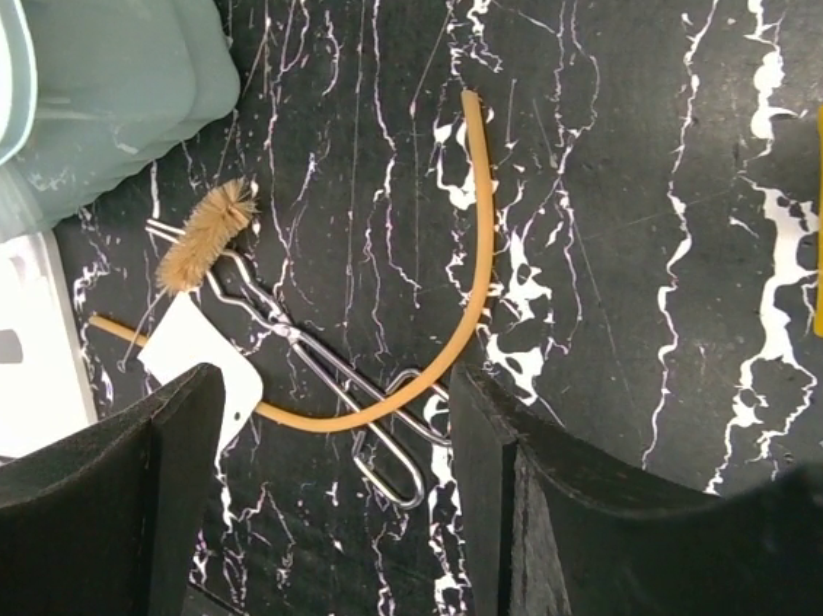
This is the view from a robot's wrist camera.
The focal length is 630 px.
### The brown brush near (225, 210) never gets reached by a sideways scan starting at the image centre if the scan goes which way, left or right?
Right

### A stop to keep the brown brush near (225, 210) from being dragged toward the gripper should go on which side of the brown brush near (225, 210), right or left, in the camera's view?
Right

